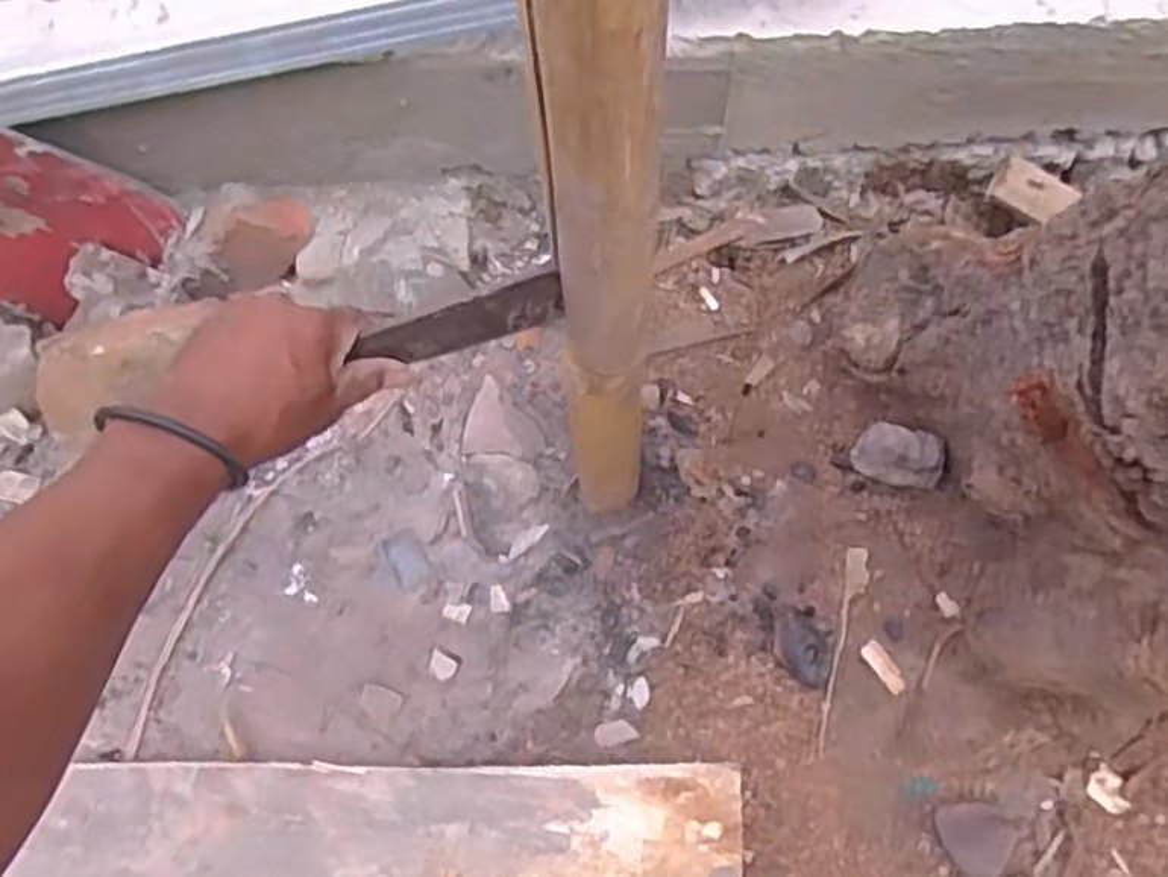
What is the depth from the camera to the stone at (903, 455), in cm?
89.0
